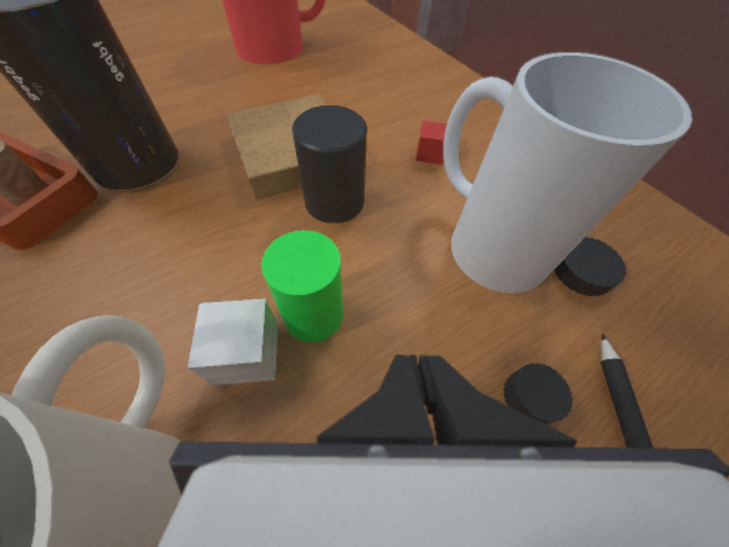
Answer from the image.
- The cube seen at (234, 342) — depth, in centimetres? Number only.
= 16
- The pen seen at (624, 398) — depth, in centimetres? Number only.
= 17
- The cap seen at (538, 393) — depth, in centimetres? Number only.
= 17
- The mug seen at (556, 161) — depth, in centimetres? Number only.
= 14
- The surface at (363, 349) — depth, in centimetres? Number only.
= 19
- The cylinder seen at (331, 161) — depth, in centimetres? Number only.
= 20
